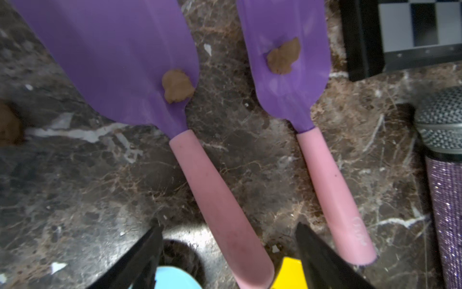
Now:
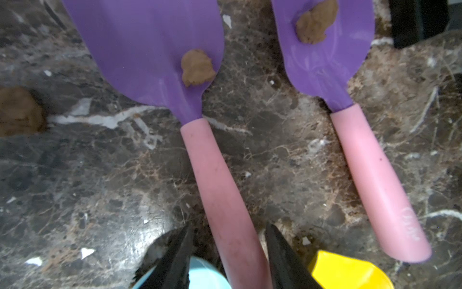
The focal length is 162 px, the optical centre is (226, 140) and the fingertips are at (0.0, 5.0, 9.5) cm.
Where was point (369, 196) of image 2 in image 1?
[328, 207]
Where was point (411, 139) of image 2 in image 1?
[364, 157]
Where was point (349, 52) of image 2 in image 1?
[311, 83]
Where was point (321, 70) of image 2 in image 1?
[289, 96]
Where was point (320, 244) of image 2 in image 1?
[288, 252]
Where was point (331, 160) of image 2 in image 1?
[297, 174]
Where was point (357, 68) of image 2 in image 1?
[319, 95]
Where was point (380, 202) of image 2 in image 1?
[335, 212]
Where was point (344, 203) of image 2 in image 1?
[309, 213]
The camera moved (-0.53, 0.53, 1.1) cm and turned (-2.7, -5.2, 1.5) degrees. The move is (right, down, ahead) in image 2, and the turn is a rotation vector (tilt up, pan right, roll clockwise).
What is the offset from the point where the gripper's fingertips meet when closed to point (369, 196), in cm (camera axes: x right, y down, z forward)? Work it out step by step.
Same point in image 1: (328, 207)
Lens distortion: small
With the camera's turn undone = (328, 207) rotated by (2.7, 5.2, -1.5) degrees = (349, 199)
Parallax in x = 349 - 369 = -20 px
Pixels from centre = 349 - 226 = 123 px
Depth = (focal length · move right - pixels from centre · move ahead) / parallax = (162 · (-0.53) - 123 · 1.1) / (-20) = (-85.86 - 135.3) / (-20) = -221.16 / (-20) = 11.1 cm
Right of the camera ≈ 9.8 cm
Down from the camera ≈ 3.6 cm
Offset = (right, down, depth) - fingertips = (9.8, 3.6, 11.1) - (0.0, 5.0, 9.5) = (9.8, -1.4, 1.6) cm
Between the fingers? no
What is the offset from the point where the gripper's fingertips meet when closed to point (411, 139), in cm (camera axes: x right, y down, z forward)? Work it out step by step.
Same point in image 1: (364, 157)
Lens distortion: small
With the camera's turn undone = (364, 157) rotated by (2.7, 5.2, -1.5) degrees = (391, 146)
Parallax in x = 391 - 411 = -20 px
Pixels from centre = 391 - 226 = 165 px
Depth = (focal length · move right - pixels from centre · move ahead) / parallax = (162 · (-0.53) - 165 · 1.1) / (-20) = (-85.86 - 181.5) / (-20) = -267.36 / (-20) = 13.4 cm
Right of the camera = (x - centre x) · depth / focal length = (411 - 226) · 13.4 / 162 = 15.3 cm
Down from the camera = (y - centre y) · depth / focal length = (139 - 140) · 13.4 / 162 = -0.1 cm
Offset = (right, down, depth) - fingertips = (15.3, -0.1, 13.4) - (0.0, 5.0, 9.5) = (15.3, -5.1, 3.9) cm
Between the fingers? no
